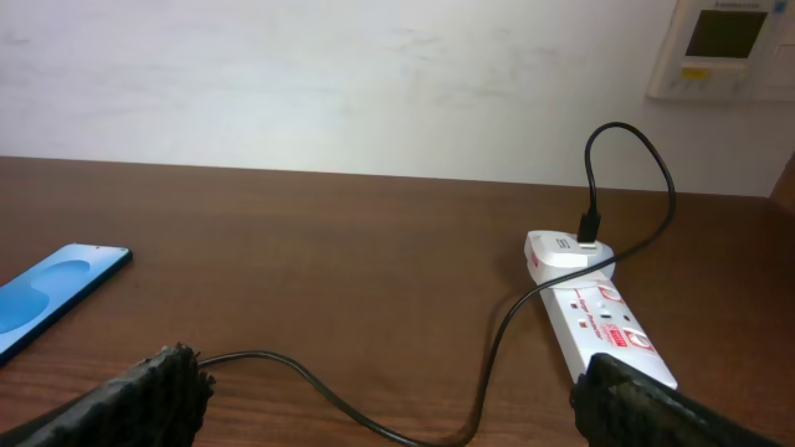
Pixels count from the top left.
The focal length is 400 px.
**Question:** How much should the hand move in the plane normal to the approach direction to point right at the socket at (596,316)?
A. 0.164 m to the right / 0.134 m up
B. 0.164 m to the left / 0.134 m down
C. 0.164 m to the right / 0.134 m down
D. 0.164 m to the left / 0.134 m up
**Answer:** C. 0.164 m to the right / 0.134 m down

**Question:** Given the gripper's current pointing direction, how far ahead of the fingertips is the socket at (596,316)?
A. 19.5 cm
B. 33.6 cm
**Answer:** A. 19.5 cm

